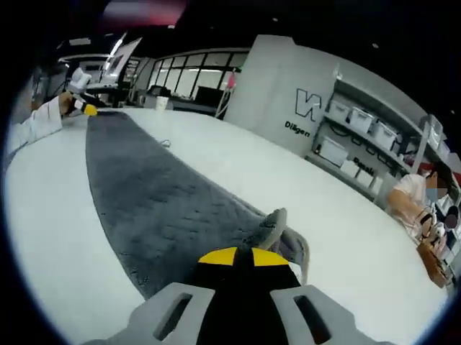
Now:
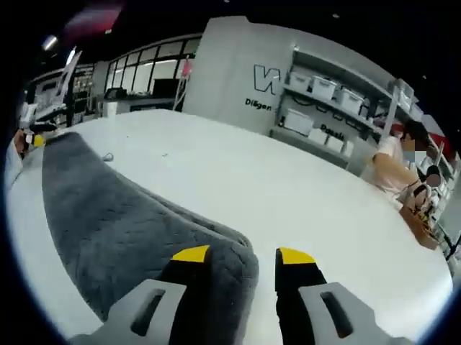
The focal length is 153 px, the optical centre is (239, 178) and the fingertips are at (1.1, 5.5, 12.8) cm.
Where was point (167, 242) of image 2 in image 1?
[239, 228]
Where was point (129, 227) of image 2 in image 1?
[198, 205]
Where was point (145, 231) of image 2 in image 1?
[215, 214]
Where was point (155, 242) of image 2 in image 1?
[227, 225]
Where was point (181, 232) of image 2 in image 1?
[252, 223]
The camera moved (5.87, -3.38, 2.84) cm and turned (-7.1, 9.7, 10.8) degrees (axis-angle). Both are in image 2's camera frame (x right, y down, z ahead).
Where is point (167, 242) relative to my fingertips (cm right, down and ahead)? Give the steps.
In image 1: (239, 228)
Lens distortion: too large to triangulate
Depth by eye ≈ 14.7 cm
Right of the camera ≈ -8.1 cm
Down from the camera ≈ 7.2 cm
From the fingertips = (right, down, depth) − fingertips = (-8.1, 7.2, 14.7) − (1.1, 5.5, 12.8) = (-9.2, 1.7, 1.9) cm
Between the fingers? no
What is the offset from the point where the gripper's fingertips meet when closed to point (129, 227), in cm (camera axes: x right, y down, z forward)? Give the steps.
In image 1: (198, 205)
Lens distortion: too large to triangulate
Depth by eye ≈ 14.2 cm
Right of the camera ≈ -13.3 cm
Down from the camera ≈ 5.9 cm
From the fingertips = (right, down, depth) − fingertips = (-13.3, 5.9, 14.2) − (1.1, 5.5, 12.8) = (-14.4, 0.4, 1.4) cm
Between the fingers? no
